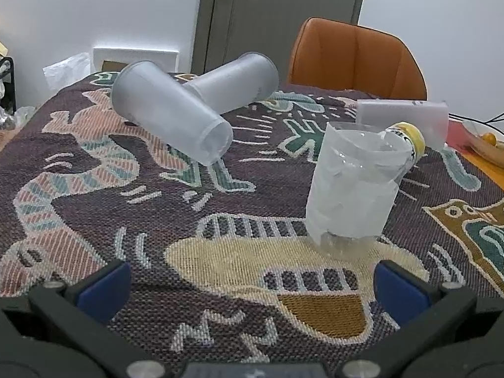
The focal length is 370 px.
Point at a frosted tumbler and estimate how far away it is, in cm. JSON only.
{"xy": [147, 96], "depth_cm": 39.9}
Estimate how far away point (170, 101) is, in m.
0.392
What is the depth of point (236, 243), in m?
0.292
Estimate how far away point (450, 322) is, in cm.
7.3
